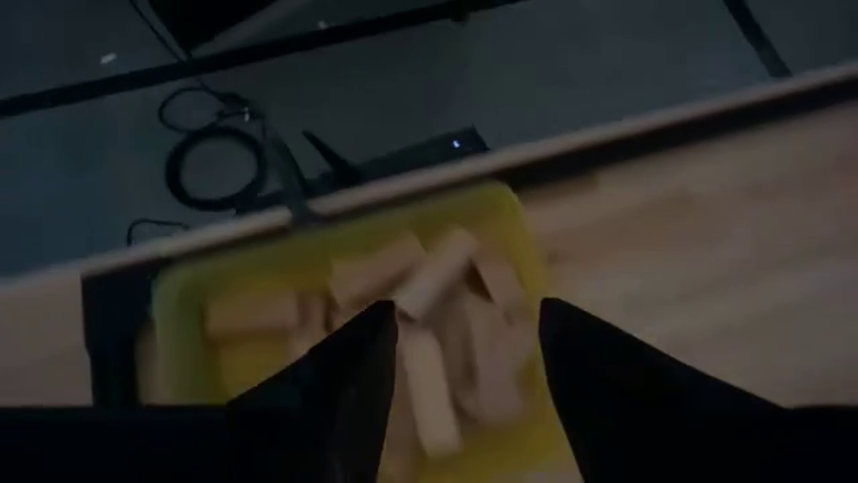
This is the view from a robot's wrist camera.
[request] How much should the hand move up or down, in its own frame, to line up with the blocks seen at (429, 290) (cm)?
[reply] down by 8.2
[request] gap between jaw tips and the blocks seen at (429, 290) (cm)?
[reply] 20.4
